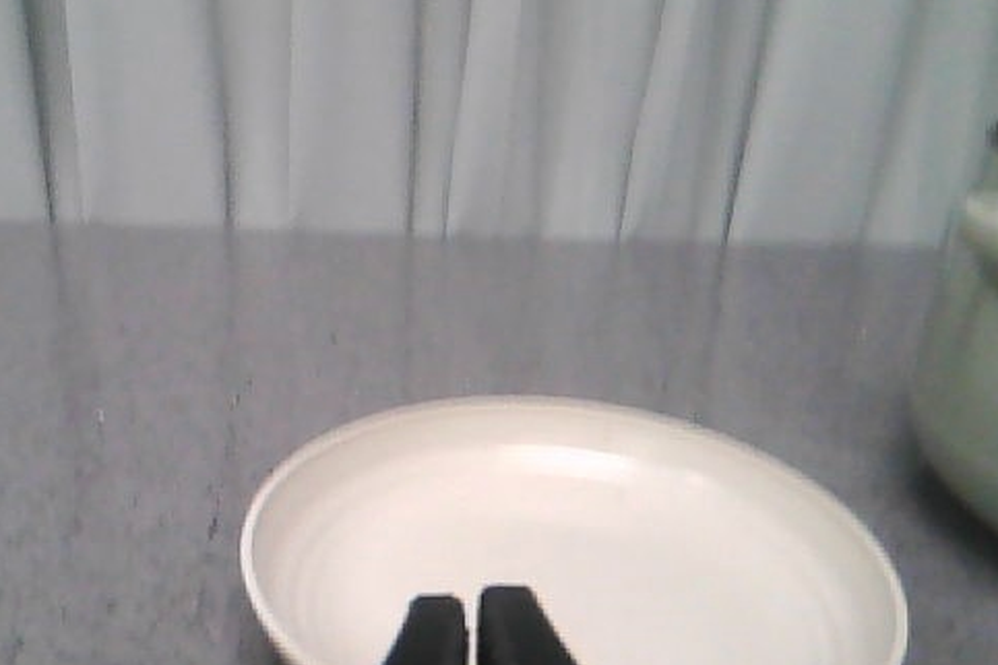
How far forward of the tool tip is the cream plate, along the tool axis? I need it in centimetres. Return JSON. Answer: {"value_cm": 17.6}
I'm aiming for the cream plate: left or right from here? Return JSON. Answer: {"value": "right"}
